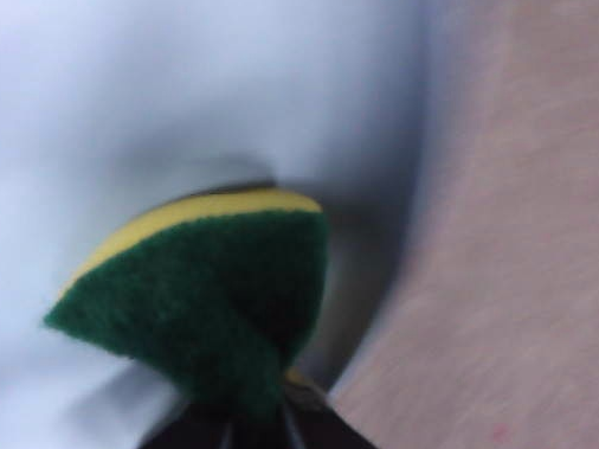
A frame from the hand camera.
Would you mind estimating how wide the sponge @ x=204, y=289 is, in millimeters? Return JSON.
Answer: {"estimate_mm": 67}
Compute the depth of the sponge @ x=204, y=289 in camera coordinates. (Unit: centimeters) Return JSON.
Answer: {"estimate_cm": 14}
